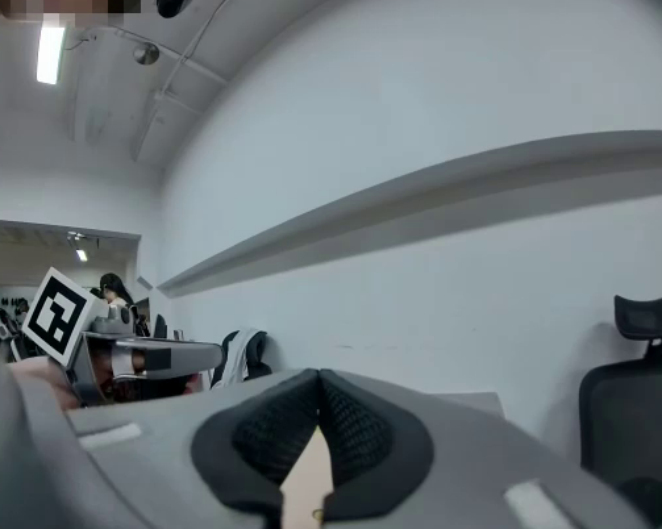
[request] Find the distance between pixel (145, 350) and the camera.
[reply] Approx. 11.8 centimeters.
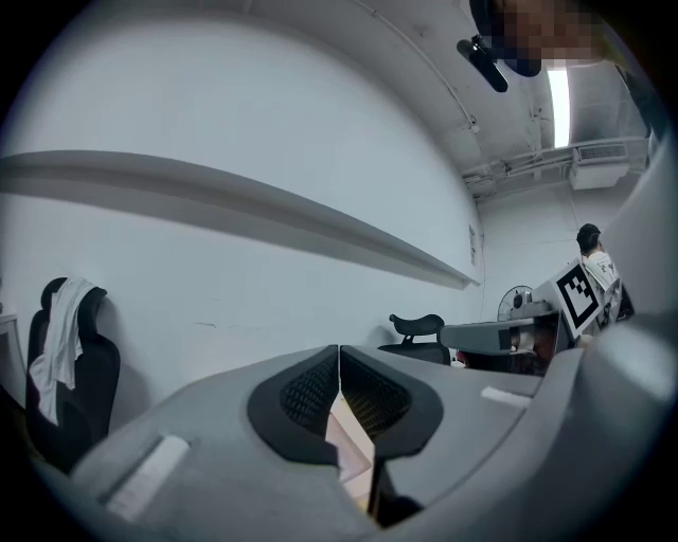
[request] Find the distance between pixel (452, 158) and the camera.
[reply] Approx. 201.5 centimeters.
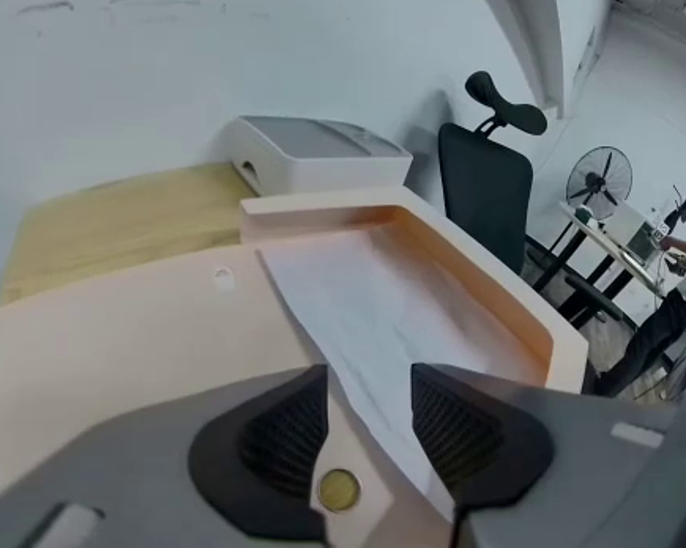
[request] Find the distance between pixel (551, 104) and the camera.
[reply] Approx. 148.0 centimeters.
